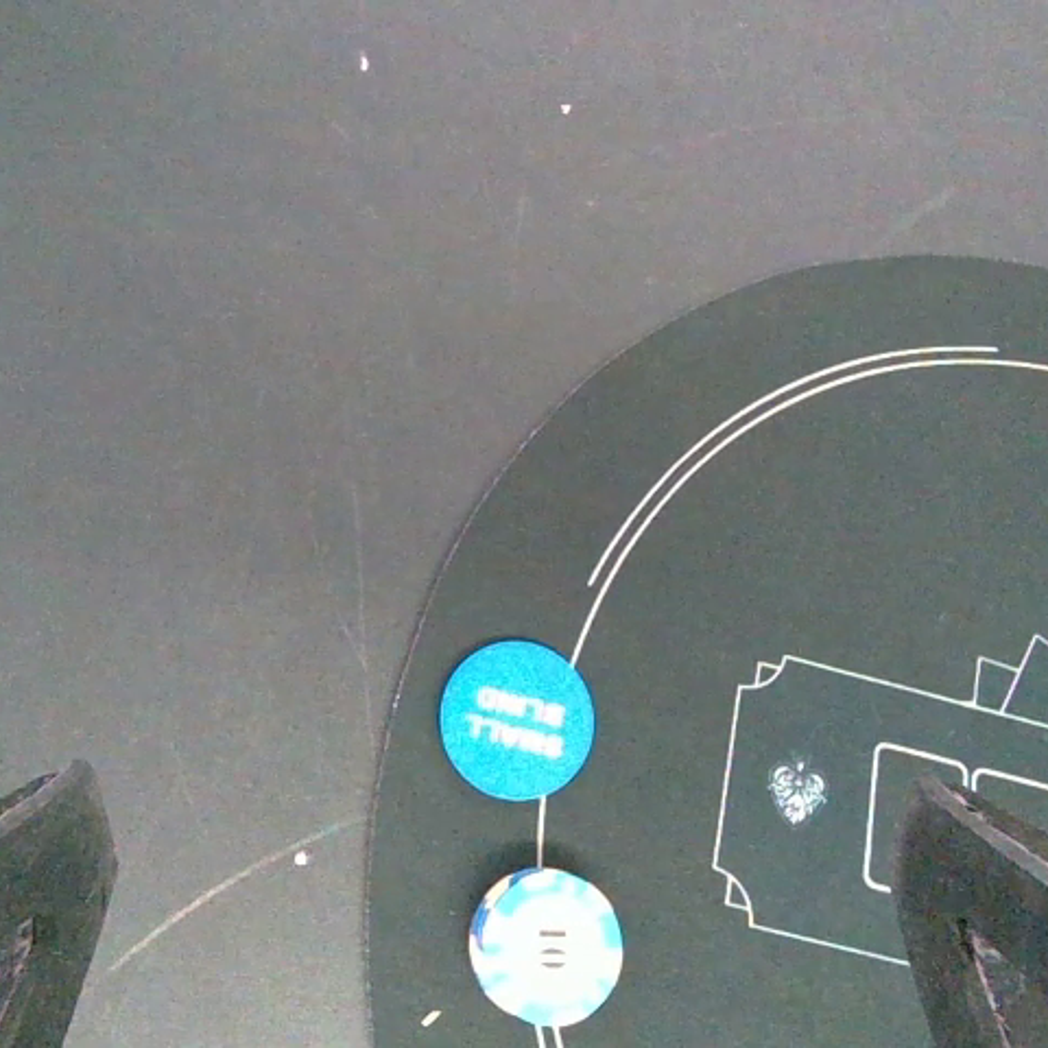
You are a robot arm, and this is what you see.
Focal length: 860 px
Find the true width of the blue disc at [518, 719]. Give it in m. 0.048 meters
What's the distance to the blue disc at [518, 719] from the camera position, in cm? 26.6 centimeters
